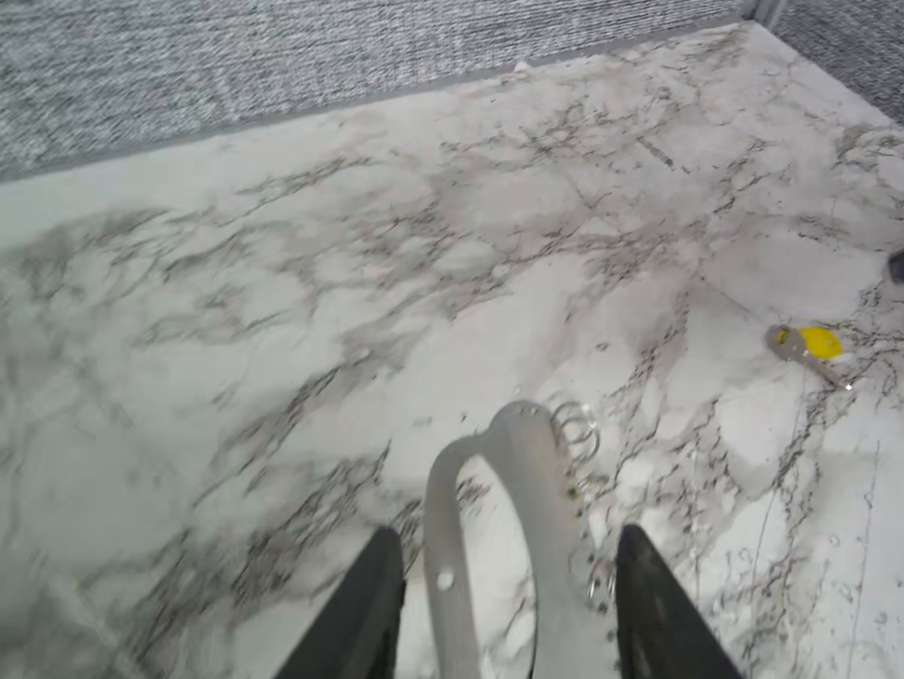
<question>Side offset from my fingertips to the yellow tag near (823, 345)? A rough figure will do.</question>
<answer>22 cm to the right or so.</answer>
<question>How far is it, along the gripper's heading, from the fingertips to the yellow tag near (823, 345)? A rough figure will do.</question>
<answer>That'd be 22 cm.</answer>
